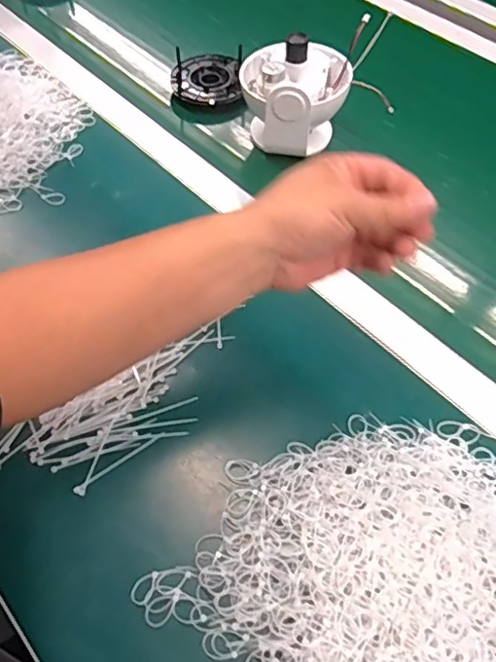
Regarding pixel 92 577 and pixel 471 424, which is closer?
pixel 92 577

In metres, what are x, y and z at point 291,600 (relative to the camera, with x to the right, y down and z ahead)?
(0.028, 0.176, 0.380)

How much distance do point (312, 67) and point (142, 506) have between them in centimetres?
47.8

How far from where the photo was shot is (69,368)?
0.362m

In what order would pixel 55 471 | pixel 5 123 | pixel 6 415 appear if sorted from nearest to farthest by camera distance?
pixel 6 415
pixel 55 471
pixel 5 123

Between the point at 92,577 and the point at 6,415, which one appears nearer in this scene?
the point at 6,415

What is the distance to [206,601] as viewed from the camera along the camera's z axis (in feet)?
1.275

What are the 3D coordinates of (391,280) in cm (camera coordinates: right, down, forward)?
(13.7, -4.8, 54.6)

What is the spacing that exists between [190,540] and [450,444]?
0.207 m

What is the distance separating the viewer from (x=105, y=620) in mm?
385

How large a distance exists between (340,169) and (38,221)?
0.352 meters

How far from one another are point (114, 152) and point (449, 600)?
0.538 m

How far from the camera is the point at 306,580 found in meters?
0.382

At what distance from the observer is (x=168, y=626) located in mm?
383

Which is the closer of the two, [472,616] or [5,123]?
[472,616]

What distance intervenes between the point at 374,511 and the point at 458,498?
6.4 centimetres

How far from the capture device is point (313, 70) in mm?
608

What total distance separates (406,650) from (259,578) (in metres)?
0.100

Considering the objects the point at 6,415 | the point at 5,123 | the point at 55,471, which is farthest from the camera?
the point at 5,123

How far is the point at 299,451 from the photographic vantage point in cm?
44.0

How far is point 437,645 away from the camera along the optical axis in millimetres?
353

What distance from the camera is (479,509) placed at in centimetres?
40.8

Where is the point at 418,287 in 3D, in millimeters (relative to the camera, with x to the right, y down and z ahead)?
(163, -42, 546)
